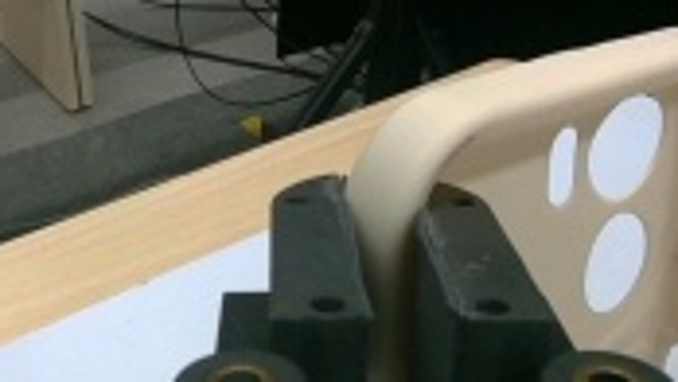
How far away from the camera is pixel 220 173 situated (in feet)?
1.827

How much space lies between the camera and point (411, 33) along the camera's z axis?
5.127 feet

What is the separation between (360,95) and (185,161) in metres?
0.378

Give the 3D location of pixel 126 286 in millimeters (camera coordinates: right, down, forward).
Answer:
(-118, 53, 463)

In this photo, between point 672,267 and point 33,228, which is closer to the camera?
point 672,267

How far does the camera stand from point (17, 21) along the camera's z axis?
1.889 m

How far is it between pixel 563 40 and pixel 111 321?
107.4 centimetres

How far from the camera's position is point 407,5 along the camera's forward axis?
5.019 ft

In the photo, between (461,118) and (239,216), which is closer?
(461,118)

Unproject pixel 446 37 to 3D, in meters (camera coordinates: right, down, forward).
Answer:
(0.193, -0.279, 1.548)

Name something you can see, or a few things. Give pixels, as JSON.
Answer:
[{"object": "case", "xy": [625, 157]}]

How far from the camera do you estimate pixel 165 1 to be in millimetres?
2308

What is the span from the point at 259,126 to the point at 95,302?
1.374 metres

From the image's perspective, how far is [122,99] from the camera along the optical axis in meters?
1.891

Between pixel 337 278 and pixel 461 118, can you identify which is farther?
pixel 461 118

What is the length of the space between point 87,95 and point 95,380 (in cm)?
155.4

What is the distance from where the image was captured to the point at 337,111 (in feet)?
5.542

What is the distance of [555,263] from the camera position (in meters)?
0.177
